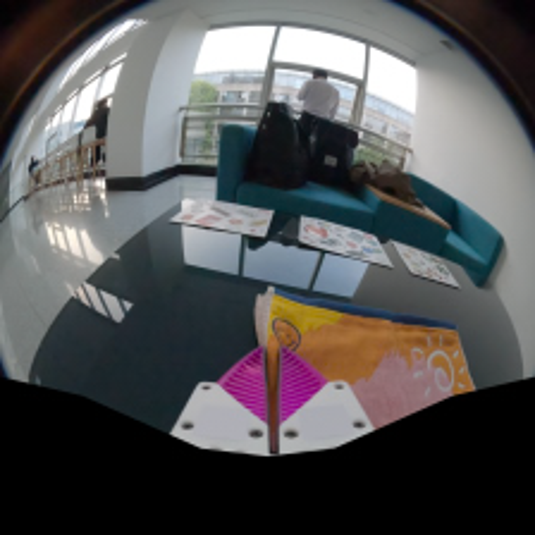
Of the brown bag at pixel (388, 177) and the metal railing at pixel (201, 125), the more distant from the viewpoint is the metal railing.
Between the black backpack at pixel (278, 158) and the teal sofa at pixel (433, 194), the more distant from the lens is the teal sofa.
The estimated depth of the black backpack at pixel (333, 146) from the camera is 1.030 meters.
